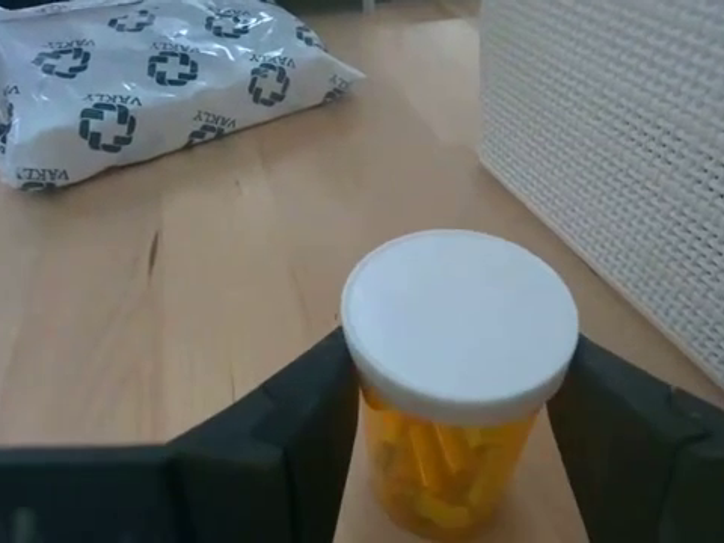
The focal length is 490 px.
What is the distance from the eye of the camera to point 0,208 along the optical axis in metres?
0.228

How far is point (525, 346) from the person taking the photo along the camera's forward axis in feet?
0.275

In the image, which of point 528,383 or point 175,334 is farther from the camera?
point 175,334

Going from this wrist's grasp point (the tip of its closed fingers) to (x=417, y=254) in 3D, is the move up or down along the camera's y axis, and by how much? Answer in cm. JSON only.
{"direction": "up", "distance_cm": 2.2}

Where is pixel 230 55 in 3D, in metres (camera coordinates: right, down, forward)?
(-0.067, -0.112, 0.257)

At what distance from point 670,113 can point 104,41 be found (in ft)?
0.837

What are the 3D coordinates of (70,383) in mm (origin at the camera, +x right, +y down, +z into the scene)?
(-92, 36, 162)

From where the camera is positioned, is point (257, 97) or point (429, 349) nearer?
point (429, 349)

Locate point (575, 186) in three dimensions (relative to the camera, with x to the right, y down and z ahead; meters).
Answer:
(0.080, -0.032, 0.174)

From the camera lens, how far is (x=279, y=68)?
0.261 m

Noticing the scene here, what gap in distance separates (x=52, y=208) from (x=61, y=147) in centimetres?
2.8

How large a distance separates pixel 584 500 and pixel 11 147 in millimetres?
248

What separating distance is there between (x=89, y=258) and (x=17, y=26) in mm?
137

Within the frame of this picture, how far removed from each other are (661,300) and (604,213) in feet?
0.117

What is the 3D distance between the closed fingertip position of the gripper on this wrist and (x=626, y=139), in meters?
0.093

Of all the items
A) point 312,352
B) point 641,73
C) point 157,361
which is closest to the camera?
point 312,352

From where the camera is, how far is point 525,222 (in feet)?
0.693

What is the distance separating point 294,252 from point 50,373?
0.300 ft

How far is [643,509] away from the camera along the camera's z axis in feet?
0.208

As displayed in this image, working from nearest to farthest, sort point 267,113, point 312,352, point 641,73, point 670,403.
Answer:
point 670,403 → point 312,352 → point 641,73 → point 267,113

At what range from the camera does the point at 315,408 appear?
70 millimetres

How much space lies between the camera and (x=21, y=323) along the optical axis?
180mm

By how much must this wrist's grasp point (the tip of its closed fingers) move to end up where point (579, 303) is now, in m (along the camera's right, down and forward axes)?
(0.062, -0.006, 0.070)

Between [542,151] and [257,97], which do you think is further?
[257,97]

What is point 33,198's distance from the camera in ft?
0.763

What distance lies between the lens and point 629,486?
0.067 meters

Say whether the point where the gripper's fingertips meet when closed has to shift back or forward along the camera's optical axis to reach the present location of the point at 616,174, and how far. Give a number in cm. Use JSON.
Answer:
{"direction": "forward", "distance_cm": 4.5}
